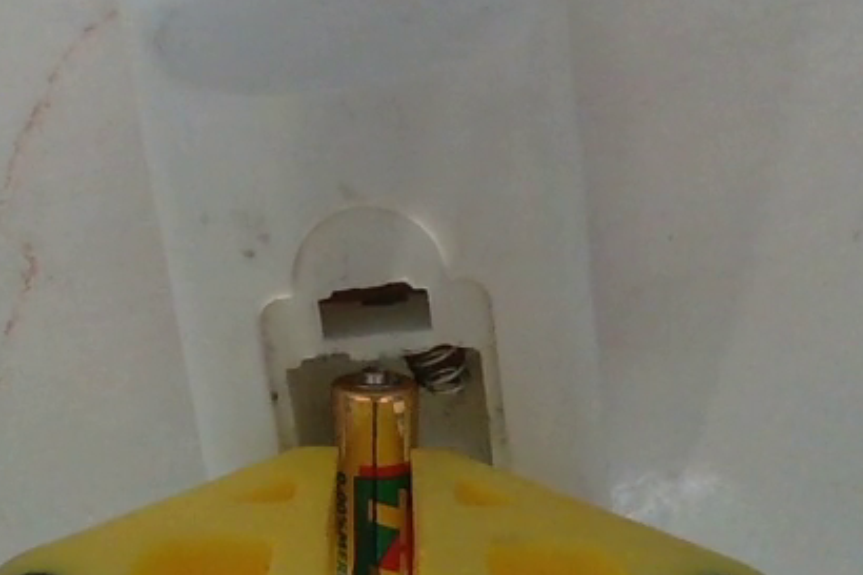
Compute the distance between the fingertips and the battery. Use inches. 0.5
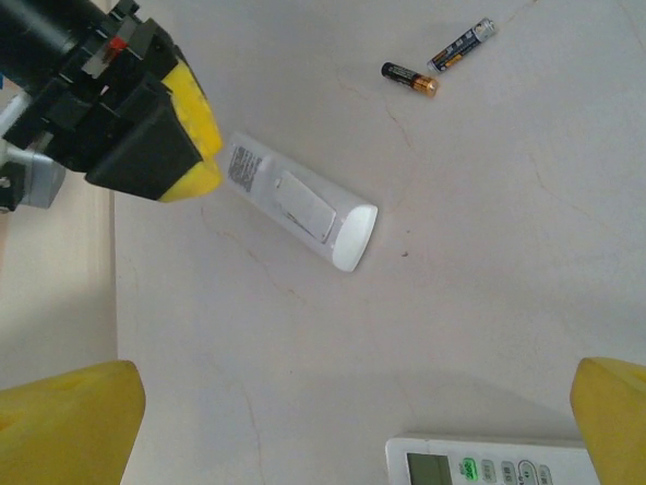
Compute the distance between the fingertips and the faint brown crack at (507,20). Use inches. 8.9
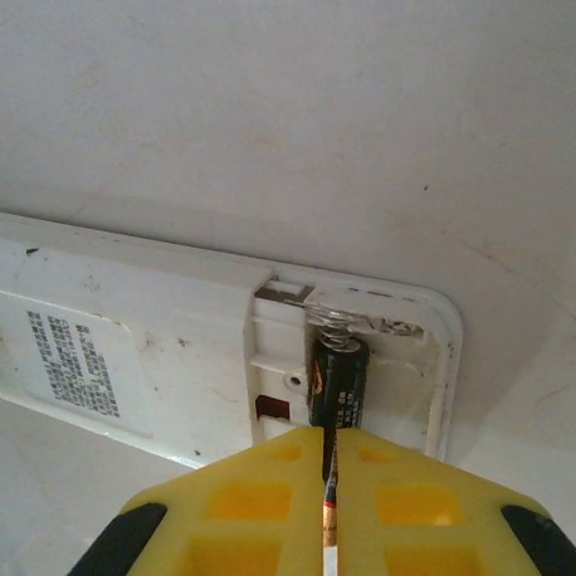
Compute the distance between the fingertips and the battery. Use inches. 0.7
